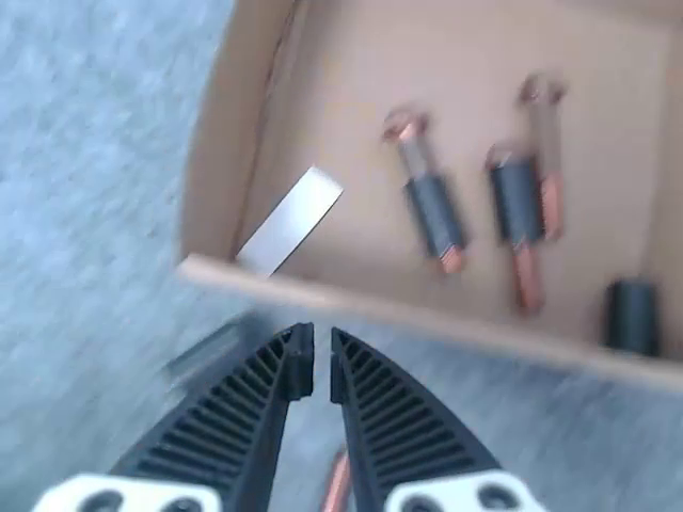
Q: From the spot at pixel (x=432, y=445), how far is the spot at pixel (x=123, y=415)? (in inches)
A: 6.2 inches
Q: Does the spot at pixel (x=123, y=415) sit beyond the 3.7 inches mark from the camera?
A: Yes
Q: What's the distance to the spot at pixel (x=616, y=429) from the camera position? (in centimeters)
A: 21.1 centimeters
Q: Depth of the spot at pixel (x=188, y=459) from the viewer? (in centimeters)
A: 8.4 centimeters
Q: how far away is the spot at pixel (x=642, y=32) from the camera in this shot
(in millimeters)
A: 238 millimeters
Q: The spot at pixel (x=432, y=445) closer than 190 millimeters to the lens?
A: Yes
